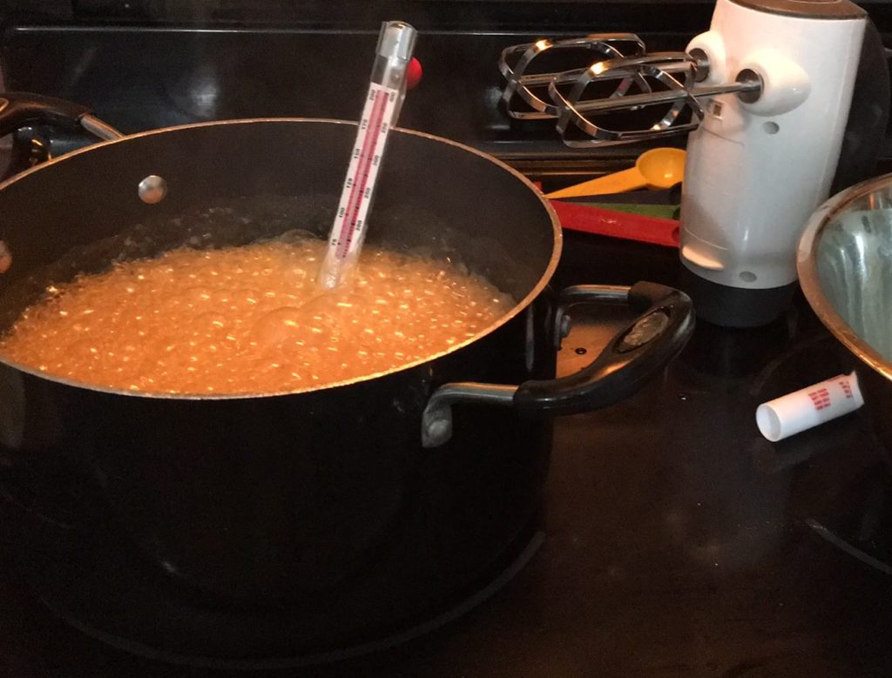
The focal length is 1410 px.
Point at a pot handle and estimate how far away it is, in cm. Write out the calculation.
Location: (595, 376)
Edges: (421, 435), (692, 309)
Span in the image = √((692 − 421)² + (435 − 309)²) = 299 px
Real span ≈ 12.4 cm
Distance = focal length × real span ÷ span in the image = 1410 × 12.4 ÷ 299 = 58.5 cm
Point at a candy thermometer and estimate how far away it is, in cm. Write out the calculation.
Location: (369, 150)
Edges: (329, 289), (402, 22)
Span in the image = √((402 − 329)² + (289 − 22)²) = 277 px
Real span ≈ 14.6 cm
Distance = focal length × real span ÷ span in the image = 1410 × 14.6 ÷ 277 = 74.3 cm
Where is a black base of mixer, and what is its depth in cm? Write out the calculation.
Location: (735, 301)
Edges: (681, 288), (787, 308)
Span in the image = √((787 − 681)² + (308 − 288)²) = 108 px
Real span ≈ 6.4 cm
Distance = focal length × real span ÷ span in the image = 1410 × 6.4 ÷ 108 = 83.6 cm
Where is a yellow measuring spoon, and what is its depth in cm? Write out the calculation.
Location: (634, 177)
Edges: (545, 196), (682, 162)
Span in the image = √((682 − 545)² + (196 − 162)²) = 141 px
Real span ≈ 9.7 cm
Distance = focal length × real span ÷ span in the image = 1410 × 9.7 ÷ 141 = 97.0 cm
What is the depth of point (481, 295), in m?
0.80
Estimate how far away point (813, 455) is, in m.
0.75
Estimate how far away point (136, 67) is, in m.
0.94
